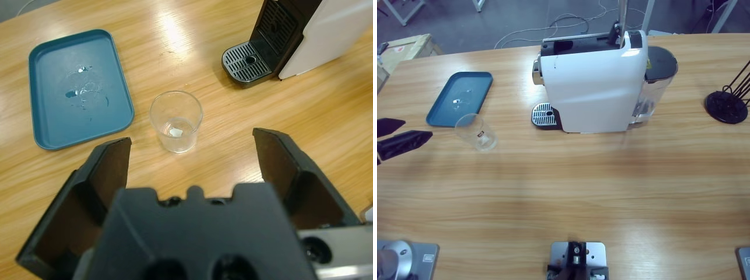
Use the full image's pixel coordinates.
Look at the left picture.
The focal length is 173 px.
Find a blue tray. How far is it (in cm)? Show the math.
Position in the image: (72, 88)
Edges: (31, 102), (123, 74)
Apparent size = √((123 − 31)² + (102 − 74)²) = 96 px
Real size ≈ 17.2 cm
Depth = focal length × real size / apparent size = 173 × 17.2 / 96 = 31.0 cm
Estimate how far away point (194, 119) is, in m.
0.295
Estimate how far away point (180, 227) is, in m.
0.047
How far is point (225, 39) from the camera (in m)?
0.374
